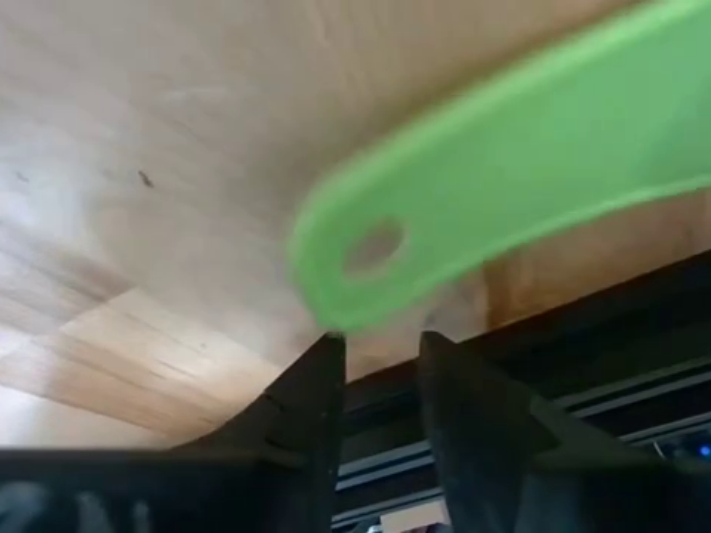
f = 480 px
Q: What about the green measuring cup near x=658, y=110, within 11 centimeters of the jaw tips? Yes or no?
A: yes
